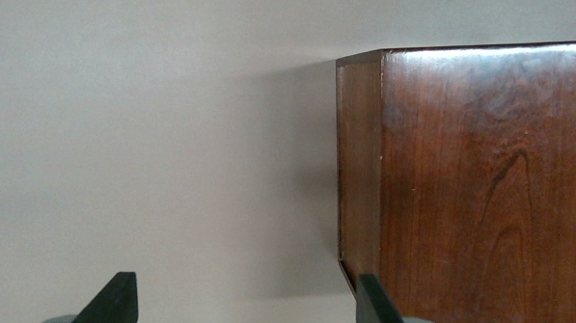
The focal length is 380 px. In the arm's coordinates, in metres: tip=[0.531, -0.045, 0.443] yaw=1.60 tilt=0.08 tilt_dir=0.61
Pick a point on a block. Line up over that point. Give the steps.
Block: at (456, 136)
Going straight down, the gripper lands at: (252, 149)
Gap right in the picture ~ 0.222 m
Gap up in the picture ~ 0.039 m
Picture right, in the arm's axes = (cos(yaw), sin(yaw)) = (cos(1.60), sin(1.60)) = (-0.029, 1.000)
Picture up, in the arm's axes = (-sin(yaw), cos(yaw)) = (-1.000, -0.029)
Move = gap right * picture right + gap up * picture up = 0.222 * (-0.029, 1.000) + 0.039 * (-1.000, -0.029) = (-0.045, 0.221) m
Goal = tip + move = (0.531, -0.045) + (-0.045, 0.221) = (0.486, 0.176) m
Distance to move = sqrt((-0.045)**2 + 0.221**2) = 0.226 m
Lined up before the move (within 0.02 m)? 0.226 >= 0.02, so no
